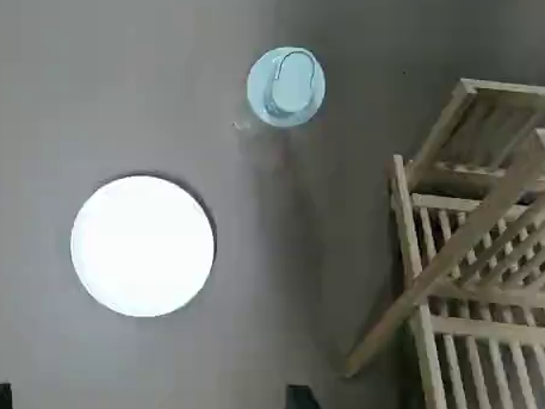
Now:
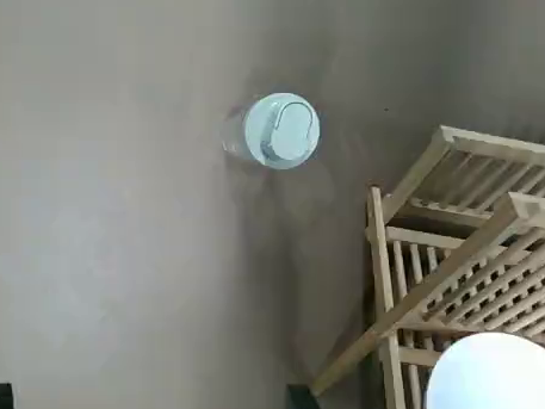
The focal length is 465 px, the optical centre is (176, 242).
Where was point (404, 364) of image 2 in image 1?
[439, 334]
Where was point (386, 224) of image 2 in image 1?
[411, 191]
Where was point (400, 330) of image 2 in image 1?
[431, 299]
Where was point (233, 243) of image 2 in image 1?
[251, 223]
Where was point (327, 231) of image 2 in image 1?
[349, 205]
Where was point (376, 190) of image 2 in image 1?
[398, 156]
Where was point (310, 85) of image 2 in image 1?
[320, 53]
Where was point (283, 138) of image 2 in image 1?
[284, 89]
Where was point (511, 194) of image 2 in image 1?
[537, 131]
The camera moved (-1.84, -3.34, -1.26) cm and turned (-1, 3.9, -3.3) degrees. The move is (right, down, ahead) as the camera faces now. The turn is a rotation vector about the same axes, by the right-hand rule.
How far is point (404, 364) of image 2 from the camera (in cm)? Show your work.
Same point in image 1: (439, 334)
Lens distortion: small
Without the rotation = (439, 334) rotated by (1, -3.9, 3.3) degrees = (393, 336)
Shift in y = 336 − 364 = -28 px
Pixels from centre = 336 − 242 = 94 px
Depth = (focal length × move down − pixels from centre × move ahead) ÷ shift = (465 × (-3.34) − 94 × (-1.26)) ÷ (-28) = (-1553.1 − (-118.44)) ÷ (-28) = -1434.66 ÷ (-28) = 51.2 cm
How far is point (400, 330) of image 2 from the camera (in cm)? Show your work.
Same point in image 1: (431, 299)
Lens distortion: small
Without the rotation = (431, 299) rotated by (1, -3.9, 3.3) degrees = (387, 302)
Shift in y = 302 − 330 = -28 px
Pixels from centre = 302 − 242 = 60 px
Depth = (focal length × move down − pixels from centre × move ahead) ÷ shift = (465 × (-3.34) − 60 × (-1.26)) ÷ (-28) = (-1553.1 − (-75.6)) ÷ (-28) = -1477.5 ÷ (-28) = 52.8 cm
